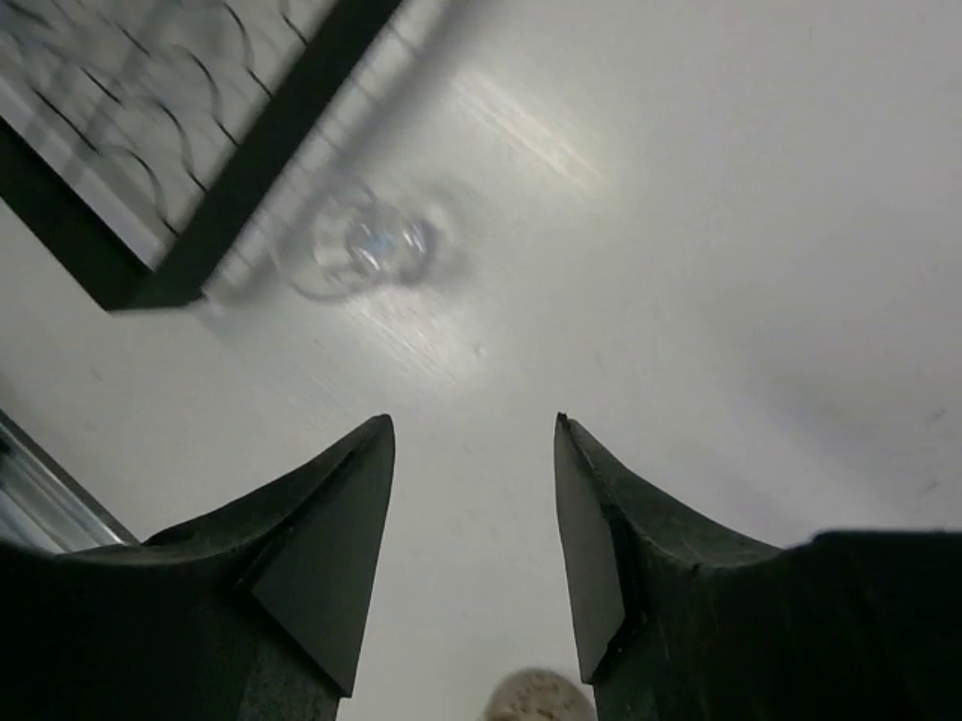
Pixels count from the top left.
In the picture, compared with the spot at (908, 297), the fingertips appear lower.
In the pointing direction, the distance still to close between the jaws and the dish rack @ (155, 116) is 26.6 centimeters.
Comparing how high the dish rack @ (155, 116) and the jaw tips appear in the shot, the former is higher.
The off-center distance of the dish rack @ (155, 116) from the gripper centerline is 20.7 centimeters left.
